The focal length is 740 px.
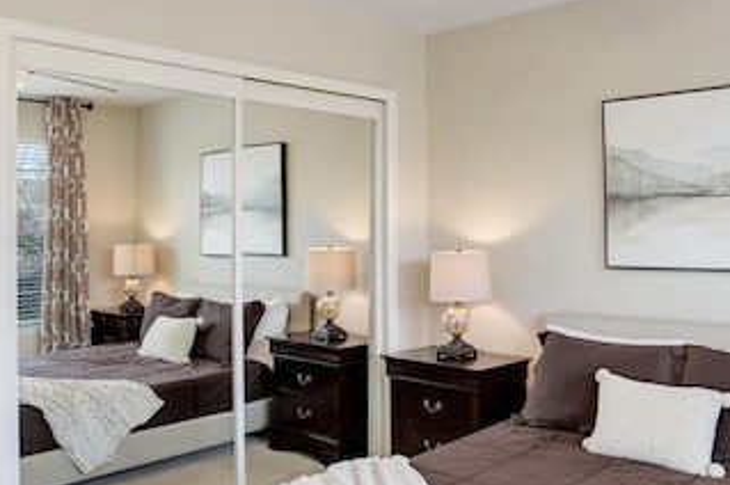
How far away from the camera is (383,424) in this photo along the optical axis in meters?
4.30

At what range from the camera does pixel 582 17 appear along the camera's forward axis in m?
3.60

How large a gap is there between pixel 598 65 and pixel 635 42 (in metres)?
0.22

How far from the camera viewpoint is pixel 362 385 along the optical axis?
165 inches

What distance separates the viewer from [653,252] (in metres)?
3.30

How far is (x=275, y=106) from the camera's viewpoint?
380 cm

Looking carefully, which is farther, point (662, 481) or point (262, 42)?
point (262, 42)

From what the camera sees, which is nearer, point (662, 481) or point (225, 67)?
point (662, 481)

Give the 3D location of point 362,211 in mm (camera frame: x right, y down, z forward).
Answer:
(9, -172, 4213)

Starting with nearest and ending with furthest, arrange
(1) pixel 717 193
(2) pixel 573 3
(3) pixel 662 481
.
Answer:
(3) pixel 662 481, (1) pixel 717 193, (2) pixel 573 3

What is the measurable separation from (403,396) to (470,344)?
0.57 meters

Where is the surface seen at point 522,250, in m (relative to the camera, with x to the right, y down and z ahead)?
(0.86, 0.04, 3.90)

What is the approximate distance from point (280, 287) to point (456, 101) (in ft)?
4.78

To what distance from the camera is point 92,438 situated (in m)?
3.31

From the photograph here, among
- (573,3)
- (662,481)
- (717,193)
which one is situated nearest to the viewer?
(662,481)

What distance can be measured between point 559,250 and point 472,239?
1.94ft

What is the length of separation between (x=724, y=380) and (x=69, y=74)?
9.11 feet

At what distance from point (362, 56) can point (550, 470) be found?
8.28 feet

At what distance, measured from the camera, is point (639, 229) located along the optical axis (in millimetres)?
3356

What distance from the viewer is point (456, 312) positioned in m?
3.89

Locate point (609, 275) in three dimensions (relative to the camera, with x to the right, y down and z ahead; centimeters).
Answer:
(121, 16, 349)

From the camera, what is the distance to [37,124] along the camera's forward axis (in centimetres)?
310

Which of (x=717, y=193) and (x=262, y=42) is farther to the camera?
(x=262, y=42)
